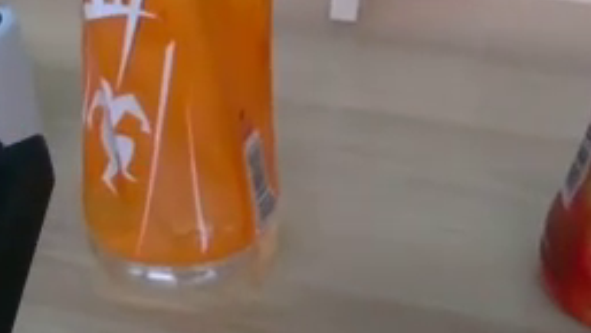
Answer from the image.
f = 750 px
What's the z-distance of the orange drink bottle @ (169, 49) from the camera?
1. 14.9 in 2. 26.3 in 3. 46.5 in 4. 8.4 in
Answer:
4
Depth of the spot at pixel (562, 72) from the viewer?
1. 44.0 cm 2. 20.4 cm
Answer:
1
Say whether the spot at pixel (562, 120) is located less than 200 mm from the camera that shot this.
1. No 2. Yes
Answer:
1
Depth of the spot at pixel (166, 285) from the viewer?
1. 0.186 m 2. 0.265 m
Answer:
2
